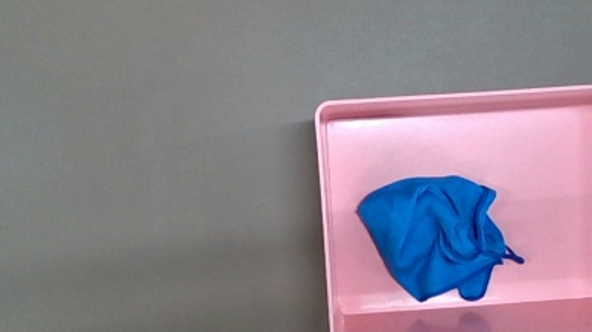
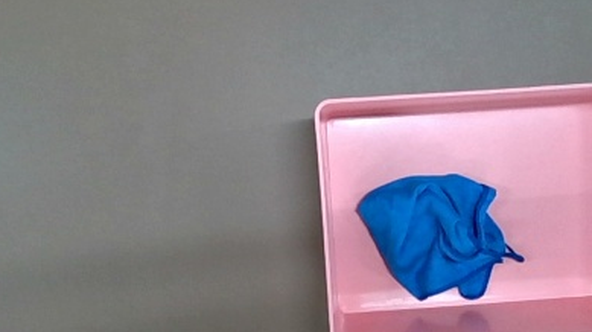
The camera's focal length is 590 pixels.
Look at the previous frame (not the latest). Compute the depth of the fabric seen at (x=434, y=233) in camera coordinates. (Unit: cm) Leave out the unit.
61.6
